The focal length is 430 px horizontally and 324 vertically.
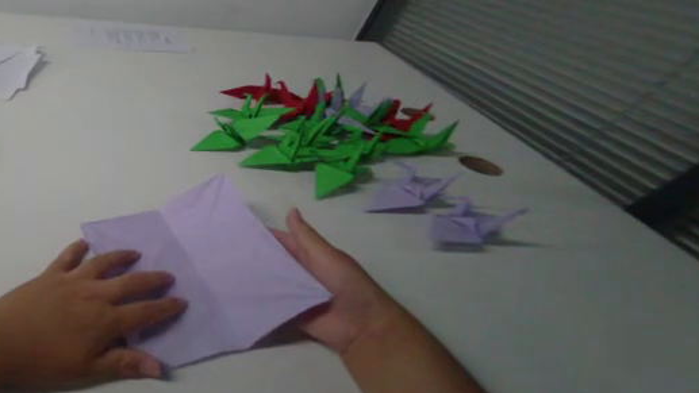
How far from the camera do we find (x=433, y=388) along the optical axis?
0.38m

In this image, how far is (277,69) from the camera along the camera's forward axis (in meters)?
0.91

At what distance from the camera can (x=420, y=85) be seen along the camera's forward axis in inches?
41.74

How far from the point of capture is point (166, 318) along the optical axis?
38.4 centimetres

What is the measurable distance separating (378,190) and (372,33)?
849 mm

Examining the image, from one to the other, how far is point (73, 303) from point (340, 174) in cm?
39.4

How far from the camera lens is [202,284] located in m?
0.42

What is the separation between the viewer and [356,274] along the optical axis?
0.41 m

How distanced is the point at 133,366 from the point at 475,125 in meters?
0.81

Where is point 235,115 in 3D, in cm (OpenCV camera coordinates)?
(-14.7, -15.5, 65.9)

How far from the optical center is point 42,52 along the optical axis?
0.64 m

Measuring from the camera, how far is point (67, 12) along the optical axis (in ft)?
2.84

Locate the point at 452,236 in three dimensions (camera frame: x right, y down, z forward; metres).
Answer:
(0.099, 0.052, 0.625)

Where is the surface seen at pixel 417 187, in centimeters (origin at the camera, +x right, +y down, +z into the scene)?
(7.6, -1.8, 65.6)

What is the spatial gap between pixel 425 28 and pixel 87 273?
1.06m

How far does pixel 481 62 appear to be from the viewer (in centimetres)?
104.5
